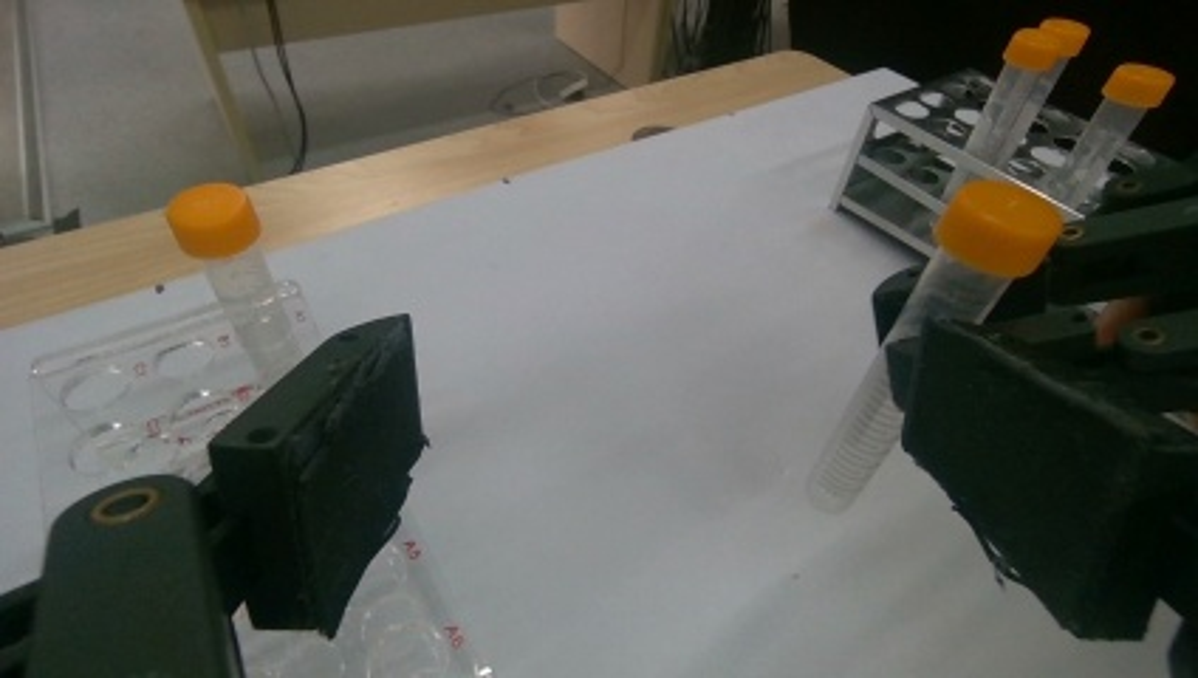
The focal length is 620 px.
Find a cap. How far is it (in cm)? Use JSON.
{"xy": [1001, 224], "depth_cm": 12.2}
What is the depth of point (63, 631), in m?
0.047
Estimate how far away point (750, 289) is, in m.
0.343
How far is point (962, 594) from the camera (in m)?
0.233
